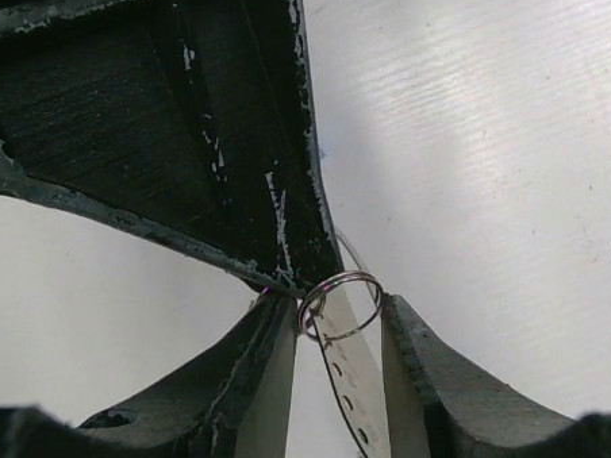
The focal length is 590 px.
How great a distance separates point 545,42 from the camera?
0.284 metres

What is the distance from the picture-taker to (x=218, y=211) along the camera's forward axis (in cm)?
12.6

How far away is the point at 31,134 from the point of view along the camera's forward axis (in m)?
0.104

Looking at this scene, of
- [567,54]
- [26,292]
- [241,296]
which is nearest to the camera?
[567,54]

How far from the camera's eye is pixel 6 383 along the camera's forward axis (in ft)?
1.235

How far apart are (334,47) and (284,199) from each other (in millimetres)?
194

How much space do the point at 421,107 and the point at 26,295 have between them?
0.258m

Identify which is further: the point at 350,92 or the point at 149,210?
the point at 350,92

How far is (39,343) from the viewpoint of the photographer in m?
0.367

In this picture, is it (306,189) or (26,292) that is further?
(26,292)

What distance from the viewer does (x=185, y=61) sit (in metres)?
0.111

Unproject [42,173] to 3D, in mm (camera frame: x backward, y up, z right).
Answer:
(-106, 10, -46)

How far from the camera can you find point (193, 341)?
0.346m

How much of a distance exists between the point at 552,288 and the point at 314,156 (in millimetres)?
216

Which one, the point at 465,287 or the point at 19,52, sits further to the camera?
the point at 465,287

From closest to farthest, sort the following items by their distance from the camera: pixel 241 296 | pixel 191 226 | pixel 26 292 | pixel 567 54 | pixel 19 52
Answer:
pixel 19 52, pixel 191 226, pixel 567 54, pixel 241 296, pixel 26 292

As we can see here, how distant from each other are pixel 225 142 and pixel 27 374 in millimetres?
314

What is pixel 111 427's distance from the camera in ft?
0.230

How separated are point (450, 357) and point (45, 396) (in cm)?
33.9

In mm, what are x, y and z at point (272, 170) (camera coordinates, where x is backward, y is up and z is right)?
(-130, 13, -7)

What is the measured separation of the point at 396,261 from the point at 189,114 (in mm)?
215

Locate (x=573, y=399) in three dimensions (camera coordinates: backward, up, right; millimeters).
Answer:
(-306, -92, 145)

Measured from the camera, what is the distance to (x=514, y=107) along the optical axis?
0.292 metres
